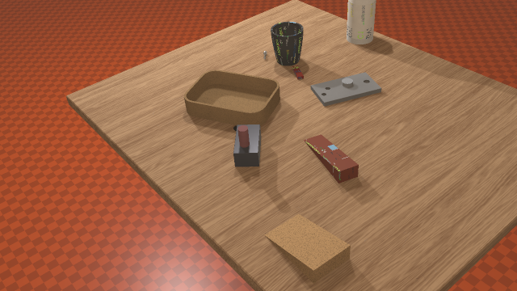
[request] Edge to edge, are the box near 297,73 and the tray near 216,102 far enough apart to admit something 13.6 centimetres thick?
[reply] no
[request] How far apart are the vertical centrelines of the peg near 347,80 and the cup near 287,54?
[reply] about 19.5 centimetres
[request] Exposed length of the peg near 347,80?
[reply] about 0.9 centimetres
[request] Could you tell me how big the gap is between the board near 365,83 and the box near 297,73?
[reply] about 4.9 centimetres
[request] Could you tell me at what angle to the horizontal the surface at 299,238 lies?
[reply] about 14 deg
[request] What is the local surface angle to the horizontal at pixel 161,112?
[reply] about 0 deg
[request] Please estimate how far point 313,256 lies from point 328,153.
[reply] about 26.2 centimetres
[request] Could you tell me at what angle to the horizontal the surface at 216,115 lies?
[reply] about 90 deg
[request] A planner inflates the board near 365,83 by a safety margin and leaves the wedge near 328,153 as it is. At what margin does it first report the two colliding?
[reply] about 10.1 centimetres
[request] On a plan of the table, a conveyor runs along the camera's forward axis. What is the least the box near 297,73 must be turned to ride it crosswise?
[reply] about 78 deg
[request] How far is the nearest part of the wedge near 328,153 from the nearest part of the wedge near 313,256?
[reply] about 10.6 centimetres
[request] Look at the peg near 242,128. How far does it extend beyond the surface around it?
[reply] about 3.9 centimetres
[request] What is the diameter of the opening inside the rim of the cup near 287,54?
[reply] about 7.1 centimetres
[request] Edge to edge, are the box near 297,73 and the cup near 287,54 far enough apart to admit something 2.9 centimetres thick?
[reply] no
